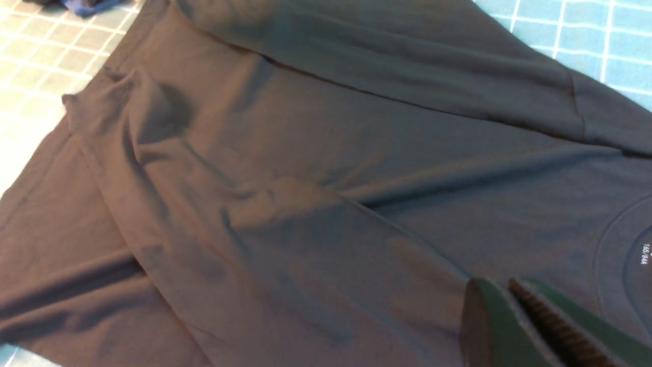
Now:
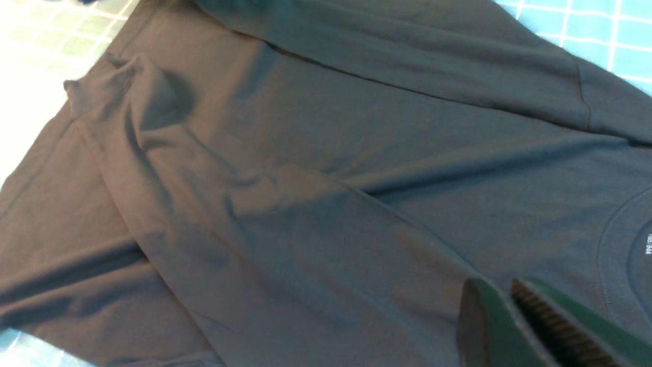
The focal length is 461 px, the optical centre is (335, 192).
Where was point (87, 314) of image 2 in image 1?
[85, 329]
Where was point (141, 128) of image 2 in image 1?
[139, 142]
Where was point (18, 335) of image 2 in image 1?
[15, 351]
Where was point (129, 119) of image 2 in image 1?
[127, 133]
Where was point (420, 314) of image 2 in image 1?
[418, 326]
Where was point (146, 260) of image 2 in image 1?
[144, 274]
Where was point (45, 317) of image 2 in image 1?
[42, 332]
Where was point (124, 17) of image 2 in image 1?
[122, 31]
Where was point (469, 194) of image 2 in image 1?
[466, 206]
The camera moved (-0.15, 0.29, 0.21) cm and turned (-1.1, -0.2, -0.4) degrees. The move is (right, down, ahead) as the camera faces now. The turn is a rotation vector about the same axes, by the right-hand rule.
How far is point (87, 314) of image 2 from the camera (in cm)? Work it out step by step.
In image 1: (85, 329)
Lens distortion: small
Corrected for the turn = (85, 329) rotated by (1.1, 0.2, 0.4) degrees = (88, 317)
Shift in y = 317 - 314 = 3 px, too small to triangulate
Depth by eye: about 41.6 cm
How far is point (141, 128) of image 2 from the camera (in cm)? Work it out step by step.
In image 1: (139, 142)
Lens distortion: small
Corrected for the turn = (139, 142) rotated by (1.1, 0.2, 0.4) degrees = (141, 132)
Shift in y = 132 - 128 = 4 px, too small to triangulate
Depth by eye: about 50.6 cm
